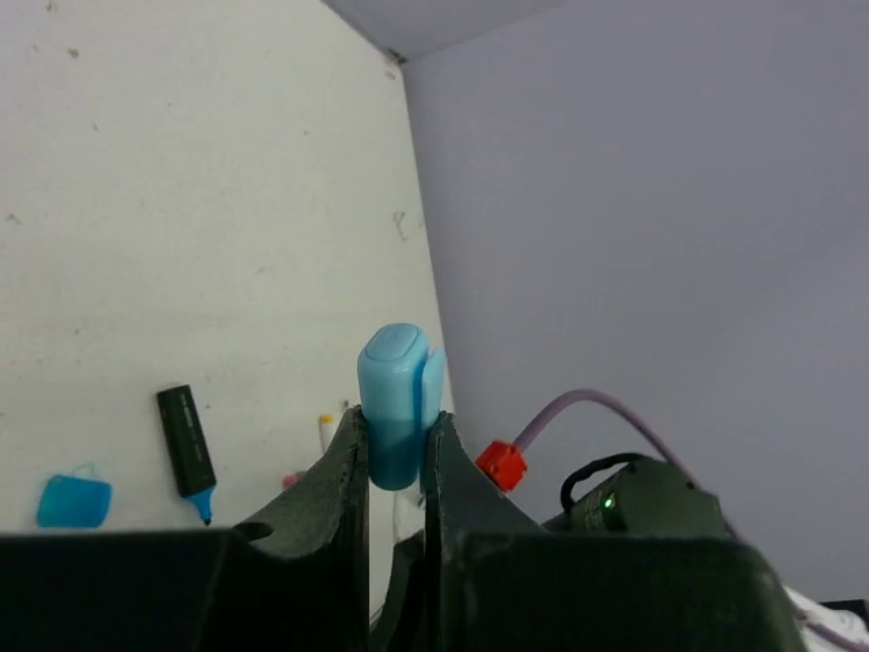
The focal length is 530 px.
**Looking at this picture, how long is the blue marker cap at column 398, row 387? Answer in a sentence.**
A ruler laid along the blue marker cap at column 398, row 387 would read about 1.8 inches.

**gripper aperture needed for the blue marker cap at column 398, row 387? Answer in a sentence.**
To fit around the blue marker cap at column 398, row 387, the fingers should spread 0.8 inches.

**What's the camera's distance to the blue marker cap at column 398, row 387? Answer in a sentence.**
In this image, the depth of the blue marker cap at column 398, row 387 is roughly 5.0 inches.

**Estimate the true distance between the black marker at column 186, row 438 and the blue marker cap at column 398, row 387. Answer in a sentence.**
The Euclidean distance from the black marker at column 186, row 438 to the blue marker cap at column 398, row 387 measures 11.4 inches.

